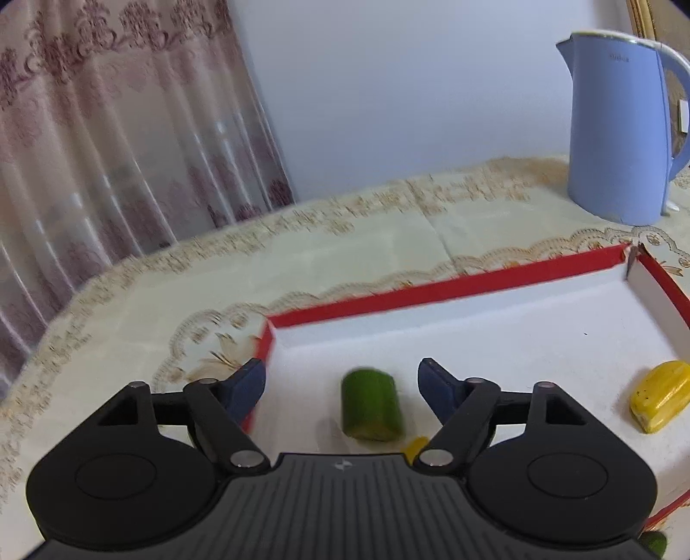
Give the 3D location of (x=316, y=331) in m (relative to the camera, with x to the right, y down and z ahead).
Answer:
(-0.020, 0.034, 0.241)

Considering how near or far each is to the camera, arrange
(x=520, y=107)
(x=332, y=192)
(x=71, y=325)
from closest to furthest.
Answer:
(x=71, y=325), (x=520, y=107), (x=332, y=192)

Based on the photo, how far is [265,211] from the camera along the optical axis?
3.745 ft

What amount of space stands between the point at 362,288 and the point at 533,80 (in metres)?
0.887

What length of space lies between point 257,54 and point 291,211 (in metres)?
0.845

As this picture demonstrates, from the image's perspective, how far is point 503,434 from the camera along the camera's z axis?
14.5cm

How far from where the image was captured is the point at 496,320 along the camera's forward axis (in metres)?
0.217

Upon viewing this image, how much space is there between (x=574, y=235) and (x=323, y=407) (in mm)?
297

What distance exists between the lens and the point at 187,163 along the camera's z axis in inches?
33.55

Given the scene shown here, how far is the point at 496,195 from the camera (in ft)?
1.251

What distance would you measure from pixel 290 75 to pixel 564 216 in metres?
0.991

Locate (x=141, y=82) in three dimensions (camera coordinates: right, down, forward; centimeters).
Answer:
(-55.1, -55.7, 62.2)

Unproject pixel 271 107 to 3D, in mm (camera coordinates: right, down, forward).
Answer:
(-260, -648, 1023)

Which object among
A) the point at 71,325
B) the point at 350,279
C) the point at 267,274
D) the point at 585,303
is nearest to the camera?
the point at 585,303

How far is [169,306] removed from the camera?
35.6cm

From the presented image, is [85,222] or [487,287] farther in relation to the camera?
[85,222]

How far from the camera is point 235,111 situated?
98.6 centimetres

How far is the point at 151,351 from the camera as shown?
11.61 inches

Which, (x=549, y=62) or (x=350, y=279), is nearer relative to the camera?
(x=350, y=279)

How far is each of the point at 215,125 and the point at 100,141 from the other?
0.412 metres

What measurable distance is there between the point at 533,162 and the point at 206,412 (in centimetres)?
56.8

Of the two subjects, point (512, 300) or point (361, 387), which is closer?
point (361, 387)

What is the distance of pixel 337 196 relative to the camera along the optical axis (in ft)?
1.573
